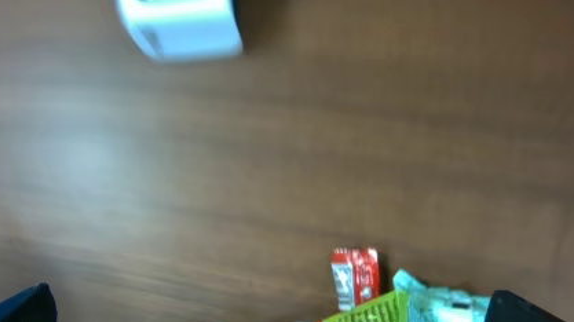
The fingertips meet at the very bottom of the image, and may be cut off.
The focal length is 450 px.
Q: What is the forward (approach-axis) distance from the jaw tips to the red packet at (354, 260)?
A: 19.5 cm
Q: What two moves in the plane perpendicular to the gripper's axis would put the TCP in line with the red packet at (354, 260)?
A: 6.2 cm to the right, then 14.3 cm down
